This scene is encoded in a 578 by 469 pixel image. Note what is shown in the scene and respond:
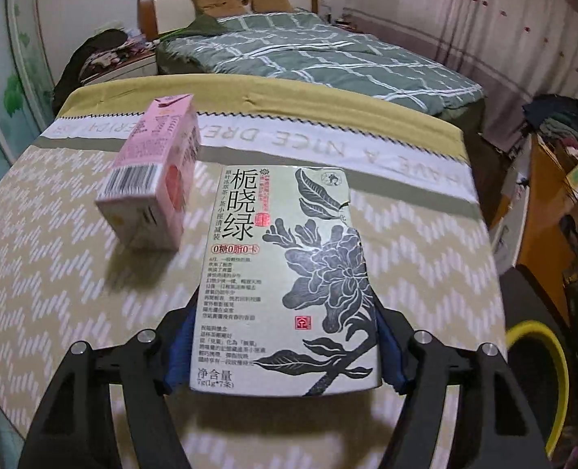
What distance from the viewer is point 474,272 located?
146mm

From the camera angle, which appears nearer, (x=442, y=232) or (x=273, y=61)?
(x=442, y=232)

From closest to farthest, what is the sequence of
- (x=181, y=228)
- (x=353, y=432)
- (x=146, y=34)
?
(x=353, y=432) < (x=181, y=228) < (x=146, y=34)

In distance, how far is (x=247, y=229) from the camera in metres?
0.11

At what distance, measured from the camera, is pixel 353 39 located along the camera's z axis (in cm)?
132.7

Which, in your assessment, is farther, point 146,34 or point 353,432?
point 146,34

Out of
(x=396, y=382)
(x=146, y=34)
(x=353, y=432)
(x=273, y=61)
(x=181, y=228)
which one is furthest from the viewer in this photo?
(x=146, y=34)

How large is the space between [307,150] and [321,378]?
0.577ft

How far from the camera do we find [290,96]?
9.33 inches

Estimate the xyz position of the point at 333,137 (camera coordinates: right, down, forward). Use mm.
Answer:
(40, -88, 213)

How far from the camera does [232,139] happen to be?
20.9 centimetres

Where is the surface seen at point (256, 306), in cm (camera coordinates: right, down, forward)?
(-1.2, 2.7, 9.0)

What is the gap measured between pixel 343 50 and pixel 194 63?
807mm

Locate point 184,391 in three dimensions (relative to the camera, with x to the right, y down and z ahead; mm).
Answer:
(-51, 78, 98)

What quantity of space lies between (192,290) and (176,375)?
6.8 cm

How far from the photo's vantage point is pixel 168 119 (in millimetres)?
142

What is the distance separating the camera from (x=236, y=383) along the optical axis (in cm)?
7.2

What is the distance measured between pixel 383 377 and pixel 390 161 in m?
0.18

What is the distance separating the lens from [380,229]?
0.16 meters

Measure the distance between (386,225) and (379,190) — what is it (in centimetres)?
3.3

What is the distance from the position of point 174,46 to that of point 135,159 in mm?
1669

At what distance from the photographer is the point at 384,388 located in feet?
0.35

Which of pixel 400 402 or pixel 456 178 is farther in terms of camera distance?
pixel 456 178
